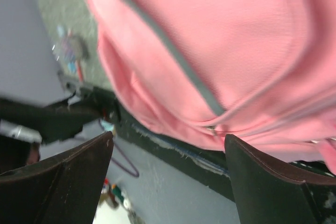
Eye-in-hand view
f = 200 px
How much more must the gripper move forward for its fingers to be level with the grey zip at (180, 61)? 6.1 centimeters
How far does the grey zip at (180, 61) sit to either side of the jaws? 0.9 centimeters right
